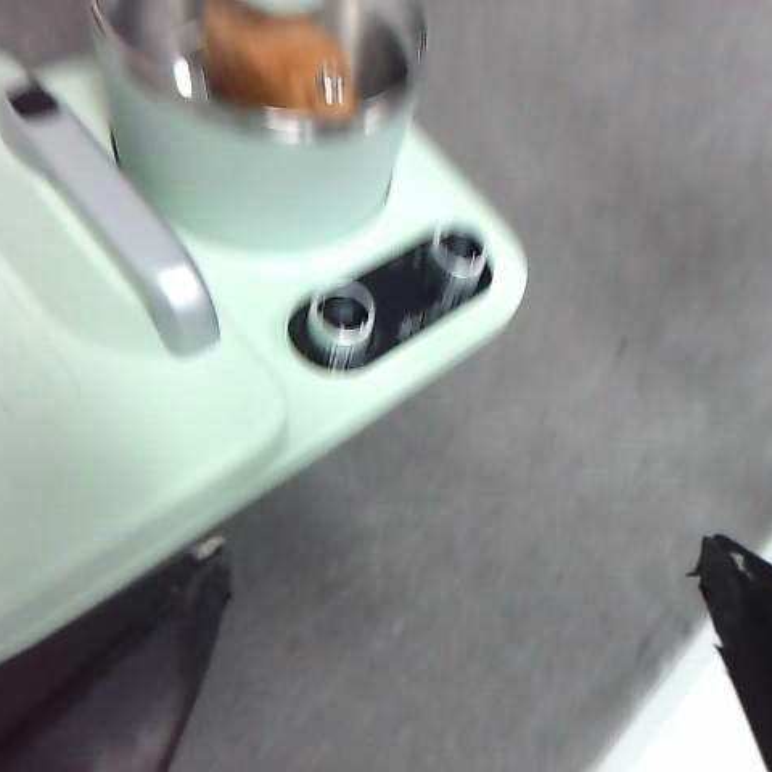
Along the tool axis, the orange-brown potato at <269, 55> sits beyond the tool tip by 27.5 cm.
To line the gripper up with the orange-brown potato at <269, 55>, it should move 9.4 cm to the left and 9.6 cm up.
